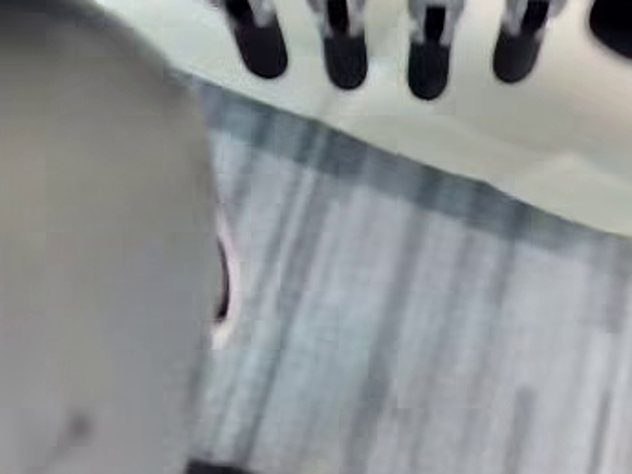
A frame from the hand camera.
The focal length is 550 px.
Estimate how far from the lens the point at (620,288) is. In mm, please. 704 mm
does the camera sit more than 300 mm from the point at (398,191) yes
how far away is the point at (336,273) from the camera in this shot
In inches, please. 25.2 in
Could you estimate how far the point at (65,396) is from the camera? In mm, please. 143 mm
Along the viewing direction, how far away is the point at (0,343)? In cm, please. 12.9 cm
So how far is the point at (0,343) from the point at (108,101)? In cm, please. 6.6 cm
